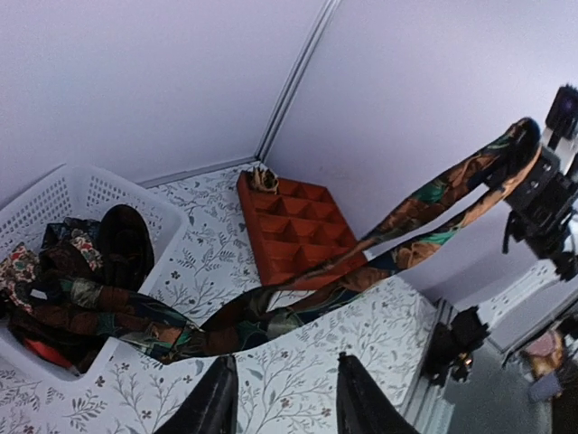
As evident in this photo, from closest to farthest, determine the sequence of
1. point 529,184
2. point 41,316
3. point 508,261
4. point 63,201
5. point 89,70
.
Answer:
point 529,184 → point 41,316 → point 89,70 → point 63,201 → point 508,261

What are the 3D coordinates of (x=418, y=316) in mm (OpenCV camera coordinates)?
(336, 264, 703)

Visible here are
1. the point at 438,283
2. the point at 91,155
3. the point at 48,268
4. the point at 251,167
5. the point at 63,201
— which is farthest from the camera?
the point at 251,167

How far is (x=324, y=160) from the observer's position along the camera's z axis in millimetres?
913

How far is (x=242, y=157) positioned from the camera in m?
0.968

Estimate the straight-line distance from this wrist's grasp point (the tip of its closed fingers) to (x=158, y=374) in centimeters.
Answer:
37.8

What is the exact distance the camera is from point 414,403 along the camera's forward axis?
0.491 meters

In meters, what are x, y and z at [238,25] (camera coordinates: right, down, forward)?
(-0.104, -0.410, 0.587)

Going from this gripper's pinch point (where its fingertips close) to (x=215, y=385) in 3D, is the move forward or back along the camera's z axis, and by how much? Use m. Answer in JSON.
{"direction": "back", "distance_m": 0.020}

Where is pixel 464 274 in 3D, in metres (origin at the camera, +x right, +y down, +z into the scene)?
(0.494, 0.171, 0.745)

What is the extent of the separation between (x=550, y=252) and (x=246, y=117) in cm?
78.3

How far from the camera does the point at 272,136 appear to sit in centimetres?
98.0

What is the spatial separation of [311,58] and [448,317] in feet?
2.764

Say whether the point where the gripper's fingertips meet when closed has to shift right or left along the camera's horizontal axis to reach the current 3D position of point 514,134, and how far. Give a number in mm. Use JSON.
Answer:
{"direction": "right", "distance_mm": 176}

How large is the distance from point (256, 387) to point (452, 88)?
0.768m

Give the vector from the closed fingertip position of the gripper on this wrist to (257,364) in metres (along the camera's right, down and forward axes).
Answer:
(-0.046, 0.192, 0.360)

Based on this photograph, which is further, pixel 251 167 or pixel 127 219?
pixel 251 167

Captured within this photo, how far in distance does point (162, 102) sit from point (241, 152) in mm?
389

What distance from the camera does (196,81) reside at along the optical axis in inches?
24.11

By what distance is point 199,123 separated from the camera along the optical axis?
0.711 m

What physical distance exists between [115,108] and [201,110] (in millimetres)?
232

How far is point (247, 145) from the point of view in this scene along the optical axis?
3.110 ft

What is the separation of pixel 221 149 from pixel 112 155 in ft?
1.145

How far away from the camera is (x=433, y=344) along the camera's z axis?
2.031 feet

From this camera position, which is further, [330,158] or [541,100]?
[330,158]

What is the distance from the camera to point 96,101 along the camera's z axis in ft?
1.485
